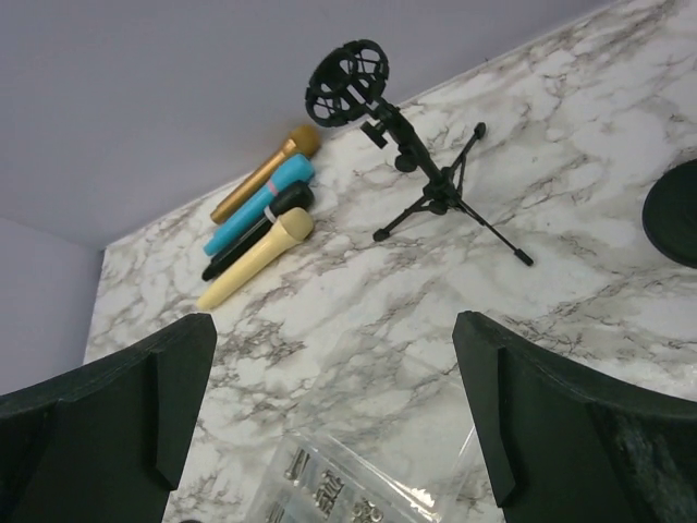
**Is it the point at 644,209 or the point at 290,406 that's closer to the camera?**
point at 644,209

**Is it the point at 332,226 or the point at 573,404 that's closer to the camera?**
point at 573,404

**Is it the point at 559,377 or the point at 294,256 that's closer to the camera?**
point at 559,377

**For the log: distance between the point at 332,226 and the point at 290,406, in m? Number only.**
0.255

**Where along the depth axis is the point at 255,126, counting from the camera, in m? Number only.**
0.666

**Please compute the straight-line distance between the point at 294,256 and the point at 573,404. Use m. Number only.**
0.584

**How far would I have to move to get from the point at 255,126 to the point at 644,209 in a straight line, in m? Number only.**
0.529

